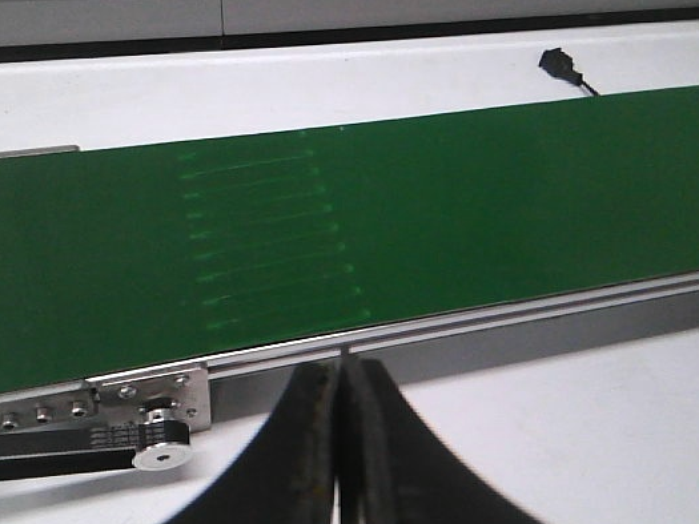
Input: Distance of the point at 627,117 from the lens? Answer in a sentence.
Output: It's roughly 444 mm from the lens.
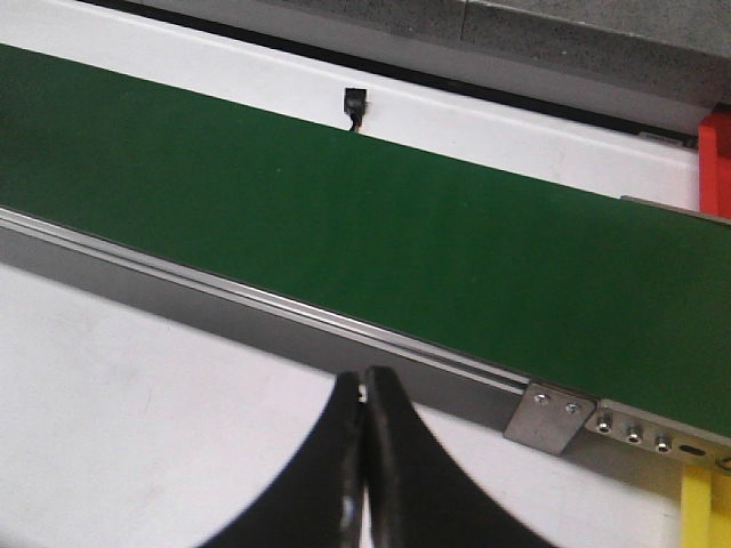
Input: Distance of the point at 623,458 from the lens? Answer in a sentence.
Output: It's roughly 331 mm from the lens.
